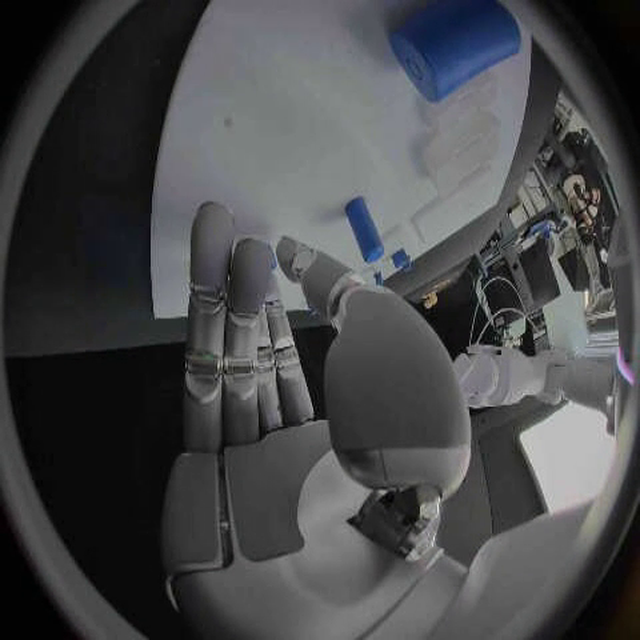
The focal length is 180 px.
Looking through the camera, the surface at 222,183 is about 3 inches away.
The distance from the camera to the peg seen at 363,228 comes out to 5 inches.
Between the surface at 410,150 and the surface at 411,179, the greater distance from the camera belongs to the surface at 411,179.
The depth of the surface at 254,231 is 5 inches.
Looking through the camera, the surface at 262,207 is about 4 inches away.
